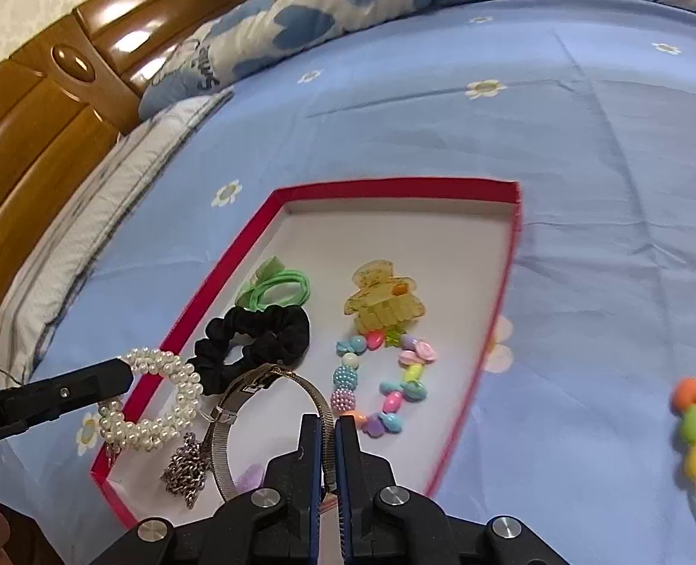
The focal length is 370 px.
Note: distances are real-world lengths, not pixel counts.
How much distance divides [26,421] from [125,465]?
0.459ft

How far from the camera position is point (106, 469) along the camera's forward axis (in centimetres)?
19.7

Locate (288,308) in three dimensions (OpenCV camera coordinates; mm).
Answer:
(-37, 16, 224)

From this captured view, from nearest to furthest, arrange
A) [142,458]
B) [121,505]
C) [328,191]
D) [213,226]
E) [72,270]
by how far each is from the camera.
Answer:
[121,505] < [142,458] < [328,191] < [213,226] < [72,270]

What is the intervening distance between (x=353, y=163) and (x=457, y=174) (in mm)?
108

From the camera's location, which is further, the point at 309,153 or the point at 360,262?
the point at 309,153

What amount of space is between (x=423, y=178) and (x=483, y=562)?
23.0cm

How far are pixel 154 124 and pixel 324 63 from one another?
0.377 metres

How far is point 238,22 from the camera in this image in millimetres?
729

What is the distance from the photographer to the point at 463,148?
28.8 centimetres

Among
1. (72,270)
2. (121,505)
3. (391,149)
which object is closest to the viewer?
(121,505)

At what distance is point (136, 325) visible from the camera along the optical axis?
1.071 feet

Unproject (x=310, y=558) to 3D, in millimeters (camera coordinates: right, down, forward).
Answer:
(-7, 54, 57)

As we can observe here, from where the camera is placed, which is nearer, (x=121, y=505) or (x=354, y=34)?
(x=121, y=505)

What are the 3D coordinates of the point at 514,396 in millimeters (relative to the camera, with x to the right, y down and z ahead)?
(80, 52, 155)

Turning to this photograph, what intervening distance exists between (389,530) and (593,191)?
0.247 metres

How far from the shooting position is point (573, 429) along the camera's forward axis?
133 mm

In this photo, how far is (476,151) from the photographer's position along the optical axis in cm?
27.9

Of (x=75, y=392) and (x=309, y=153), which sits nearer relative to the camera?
(x=75, y=392)

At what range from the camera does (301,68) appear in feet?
2.083

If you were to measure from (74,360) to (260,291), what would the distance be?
30.1cm

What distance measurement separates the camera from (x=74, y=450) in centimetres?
24.7

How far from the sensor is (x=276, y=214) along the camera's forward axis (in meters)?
0.324
